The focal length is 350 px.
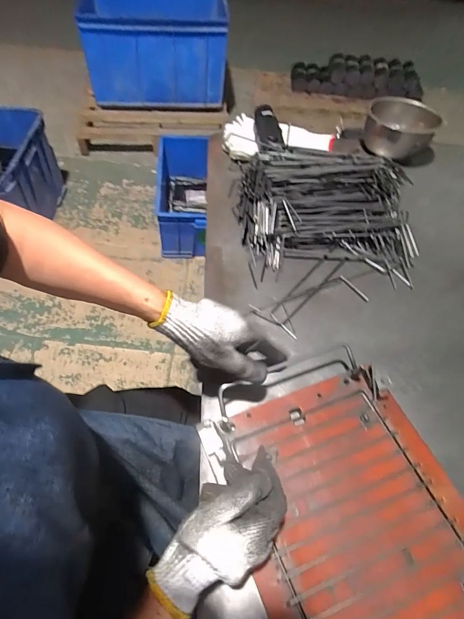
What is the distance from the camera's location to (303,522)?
350 mm

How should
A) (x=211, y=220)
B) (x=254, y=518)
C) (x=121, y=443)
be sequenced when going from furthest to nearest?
(x=211, y=220) → (x=121, y=443) → (x=254, y=518)

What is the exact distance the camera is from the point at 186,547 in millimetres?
278

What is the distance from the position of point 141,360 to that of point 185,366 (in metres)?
0.163

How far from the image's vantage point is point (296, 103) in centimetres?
206.8

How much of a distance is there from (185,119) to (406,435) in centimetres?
203.7

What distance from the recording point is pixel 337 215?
588mm

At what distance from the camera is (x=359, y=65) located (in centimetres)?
202.7

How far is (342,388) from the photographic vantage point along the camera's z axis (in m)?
0.446

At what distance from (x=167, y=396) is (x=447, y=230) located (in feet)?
1.817

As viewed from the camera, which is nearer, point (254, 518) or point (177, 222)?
point (254, 518)

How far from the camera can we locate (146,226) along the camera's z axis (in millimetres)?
1674

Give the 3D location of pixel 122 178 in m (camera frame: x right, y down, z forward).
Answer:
(-0.594, -0.687, 1.923)

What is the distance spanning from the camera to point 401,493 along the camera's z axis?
37.6 cm

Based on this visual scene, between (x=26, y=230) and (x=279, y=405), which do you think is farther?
(x=279, y=405)

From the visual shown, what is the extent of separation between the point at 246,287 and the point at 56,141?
1863 millimetres

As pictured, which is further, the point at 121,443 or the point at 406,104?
the point at 406,104

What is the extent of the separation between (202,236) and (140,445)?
1081 millimetres

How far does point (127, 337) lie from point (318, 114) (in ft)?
5.302

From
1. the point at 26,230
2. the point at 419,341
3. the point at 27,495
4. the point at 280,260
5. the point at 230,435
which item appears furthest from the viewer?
the point at 280,260

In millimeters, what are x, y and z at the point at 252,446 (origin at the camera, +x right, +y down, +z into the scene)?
(23, 164, 397)

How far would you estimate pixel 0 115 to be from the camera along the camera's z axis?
143.8 centimetres

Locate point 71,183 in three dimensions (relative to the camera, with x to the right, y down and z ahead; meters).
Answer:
(-0.814, -0.623, 1.789)
